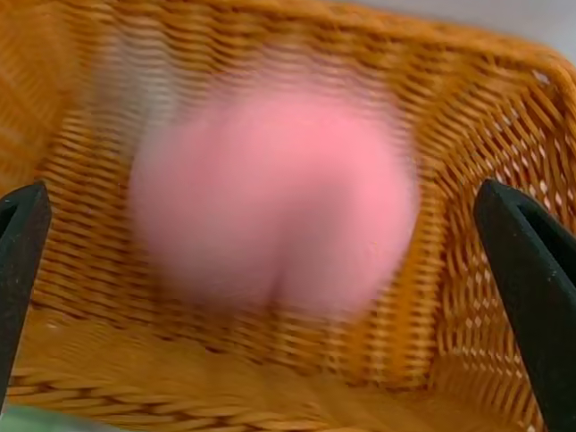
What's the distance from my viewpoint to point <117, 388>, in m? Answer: 0.197 metres from the camera.
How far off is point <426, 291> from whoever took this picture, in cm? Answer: 31.5 centimetres from the camera.
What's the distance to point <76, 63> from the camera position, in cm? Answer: It's roughly 30.5 centimetres from the lens.
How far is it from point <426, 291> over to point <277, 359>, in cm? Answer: Just about 8.7 centimetres.
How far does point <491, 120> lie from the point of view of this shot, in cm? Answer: Depth: 30.7 centimetres.
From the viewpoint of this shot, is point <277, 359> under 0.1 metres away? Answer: No
